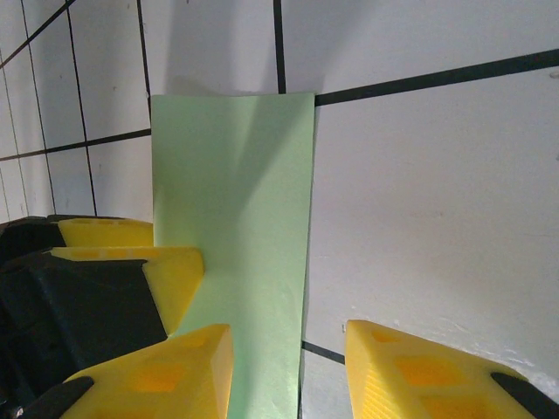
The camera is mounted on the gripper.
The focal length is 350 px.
[INFO] point (24,30) distance from lens: 31.7 cm
[INFO] point (27,195) depth (from camera): 39.7 cm
[INFO] point (133,236) z distance from camera: 19.3 cm
[INFO] point (485,351) distance to camera: 10.2 cm
[INFO] farther one between point (22,39) and point (374,81): point (22,39)
